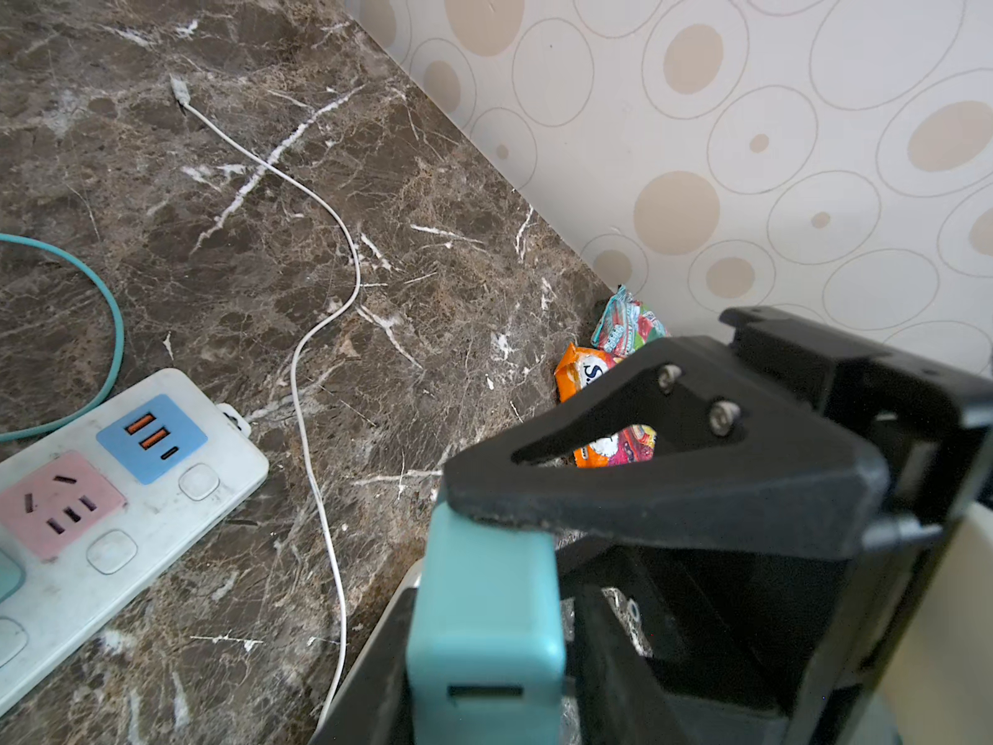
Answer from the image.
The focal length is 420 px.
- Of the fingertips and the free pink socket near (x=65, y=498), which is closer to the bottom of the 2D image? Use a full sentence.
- The fingertips are closer to the bottom edge than the free pink socket near (x=65, y=498).
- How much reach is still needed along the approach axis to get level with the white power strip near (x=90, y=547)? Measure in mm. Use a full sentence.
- Along the tool axis, the white power strip near (x=90, y=547) sits beyond the tool tip by 77 millimeters.
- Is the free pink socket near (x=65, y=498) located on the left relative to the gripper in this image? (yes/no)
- yes
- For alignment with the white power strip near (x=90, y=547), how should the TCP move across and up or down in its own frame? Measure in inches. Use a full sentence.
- It's 7.3 inches to the left and 2.5 inches down in the gripper's frame.
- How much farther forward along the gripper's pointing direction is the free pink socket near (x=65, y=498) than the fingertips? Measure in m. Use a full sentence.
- Along the gripper's pointing direction, the free pink socket near (x=65, y=498) lies ahead of the fingertips by 0.088 meters.
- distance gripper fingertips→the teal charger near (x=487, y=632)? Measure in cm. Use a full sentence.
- From the end effector fingertips to the teal charger near (x=487, y=632) it is 2.5 centimeters.
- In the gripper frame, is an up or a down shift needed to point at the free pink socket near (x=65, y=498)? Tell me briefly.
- The gripper should go down.
